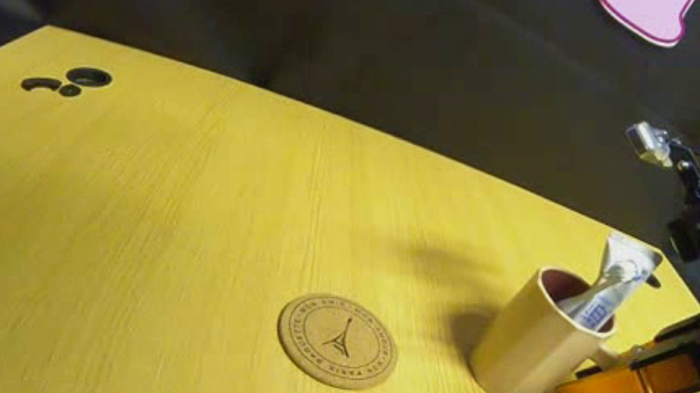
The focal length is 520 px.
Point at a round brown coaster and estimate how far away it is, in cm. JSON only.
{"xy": [335, 336], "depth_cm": 36.4}
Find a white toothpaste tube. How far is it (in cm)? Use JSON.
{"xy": [632, 258], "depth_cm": 31.6}
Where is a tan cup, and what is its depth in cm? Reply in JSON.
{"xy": [537, 344], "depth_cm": 35.6}
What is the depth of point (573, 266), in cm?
63.6
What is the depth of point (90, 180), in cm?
38.0
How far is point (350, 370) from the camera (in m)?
0.344
